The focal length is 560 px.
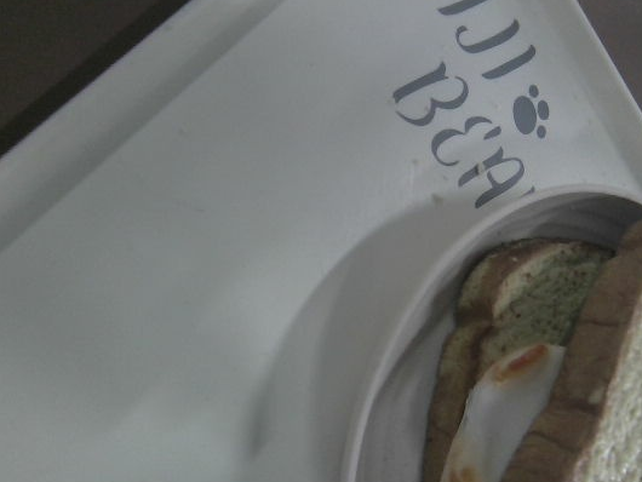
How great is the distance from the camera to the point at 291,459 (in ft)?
0.594

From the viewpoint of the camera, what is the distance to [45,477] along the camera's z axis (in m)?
0.153

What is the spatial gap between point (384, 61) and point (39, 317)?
0.432 feet

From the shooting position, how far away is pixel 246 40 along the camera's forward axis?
0.171 m

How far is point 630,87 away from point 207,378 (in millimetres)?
217

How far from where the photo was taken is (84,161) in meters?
0.153

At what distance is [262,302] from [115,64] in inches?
3.12

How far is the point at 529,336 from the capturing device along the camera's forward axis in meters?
0.175

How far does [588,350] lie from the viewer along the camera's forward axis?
0.160 meters

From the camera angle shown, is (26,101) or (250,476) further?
(250,476)

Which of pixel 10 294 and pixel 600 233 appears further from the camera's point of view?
pixel 600 233

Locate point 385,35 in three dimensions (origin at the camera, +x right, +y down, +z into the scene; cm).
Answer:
(2.2, -7.0, 19.1)

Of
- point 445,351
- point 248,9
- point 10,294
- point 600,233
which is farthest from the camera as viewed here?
point 600,233

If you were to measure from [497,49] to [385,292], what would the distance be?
102mm

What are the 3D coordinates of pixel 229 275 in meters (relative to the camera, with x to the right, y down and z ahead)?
(-0.027, 0.010, 0.171)

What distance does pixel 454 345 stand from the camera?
0.188 m

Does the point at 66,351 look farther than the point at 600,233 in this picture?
No

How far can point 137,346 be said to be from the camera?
0.161 metres

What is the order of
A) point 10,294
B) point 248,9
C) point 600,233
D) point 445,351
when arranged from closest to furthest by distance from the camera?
point 10,294
point 248,9
point 445,351
point 600,233

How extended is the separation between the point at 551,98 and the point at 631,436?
133 millimetres

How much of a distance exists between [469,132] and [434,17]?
4.3 centimetres

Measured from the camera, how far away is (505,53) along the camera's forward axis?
0.213 meters

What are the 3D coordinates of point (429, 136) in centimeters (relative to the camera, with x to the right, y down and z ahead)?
(3.9, -3.7, 19.9)
